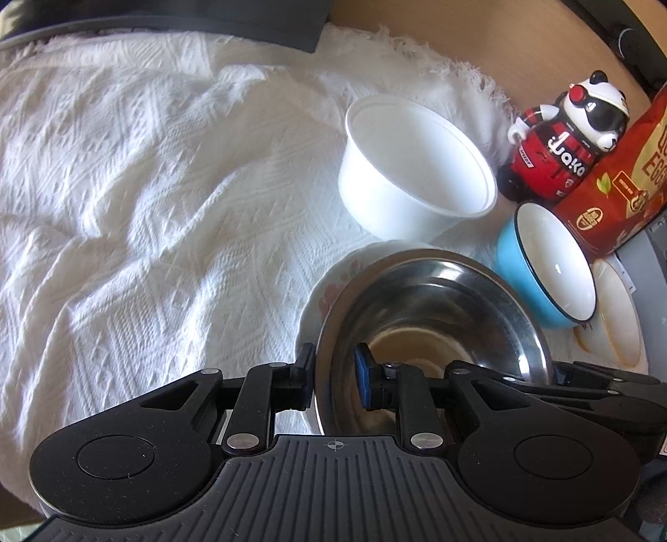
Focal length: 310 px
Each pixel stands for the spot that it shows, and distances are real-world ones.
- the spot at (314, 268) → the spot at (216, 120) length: 14.9 centimetres
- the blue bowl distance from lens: 30.4 centimetres
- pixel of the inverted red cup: inverted red cup not visible
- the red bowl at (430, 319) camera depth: no red bowl in this image
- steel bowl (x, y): (434, 317)
